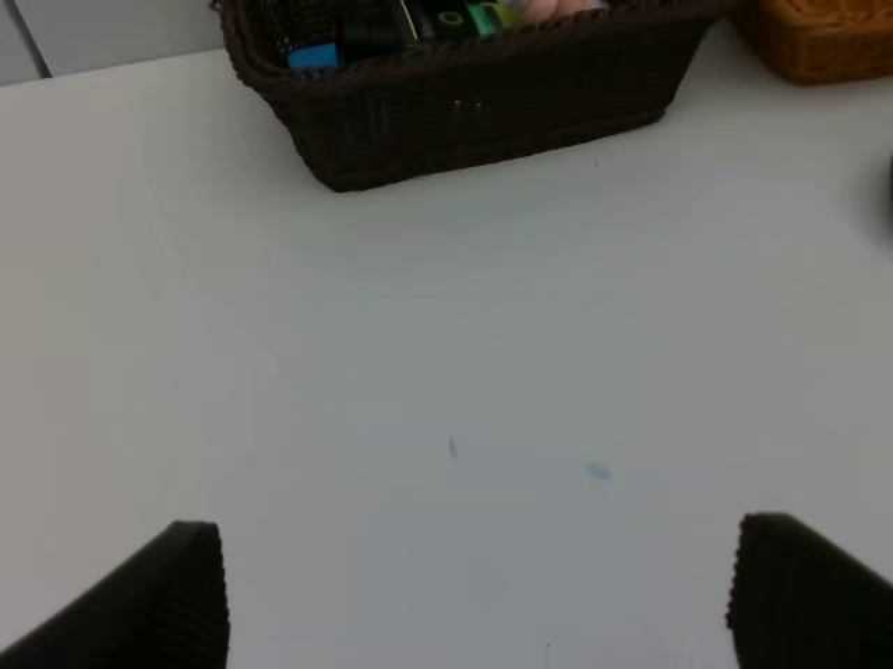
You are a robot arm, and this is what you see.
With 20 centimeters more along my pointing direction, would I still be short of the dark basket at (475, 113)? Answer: yep
